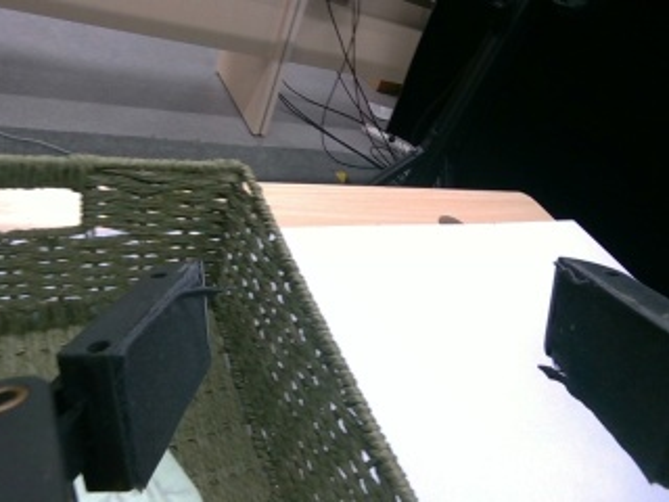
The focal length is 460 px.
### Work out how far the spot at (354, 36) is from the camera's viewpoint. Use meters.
1.73

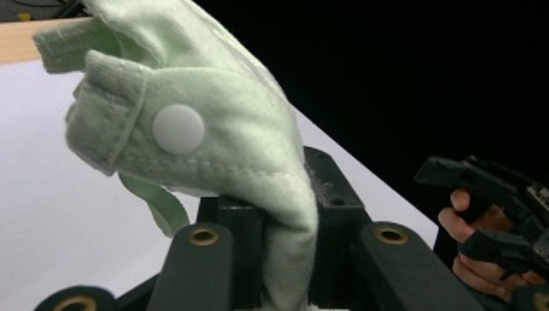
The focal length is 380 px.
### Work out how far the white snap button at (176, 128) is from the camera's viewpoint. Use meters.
0.08

